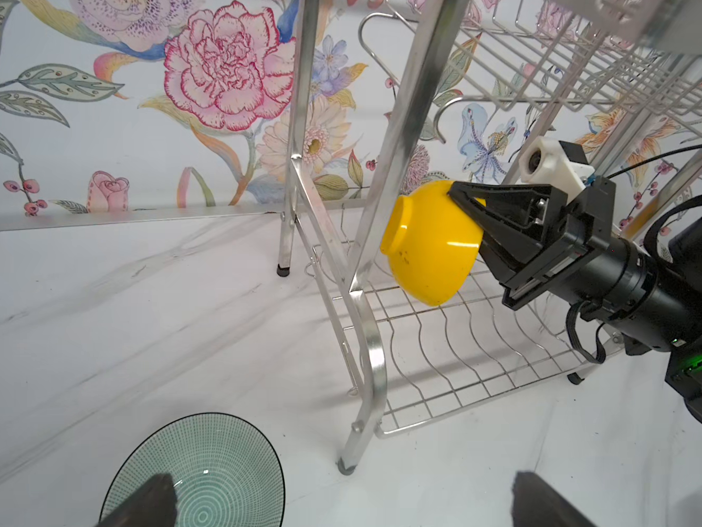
<question>Which side of centre would the steel dish rack @ (617, 31) appear on in a copy of this photo wrongly mirrored left-to-right once, right or left?</question>
<answer>left</answer>
<question>Which side edge of the image, right or left, would the steel dish rack @ (617, 31) reach if pushed sideways along the longest route out?</question>
<answer>left</answer>
<question>Suppose a robot must pull the green bowl @ (218, 458), not push it, so it ends up further off-centre in the image. Which side of the green bowl @ (218, 458) should the gripper hold, left or right?</question>
<answer>left</answer>
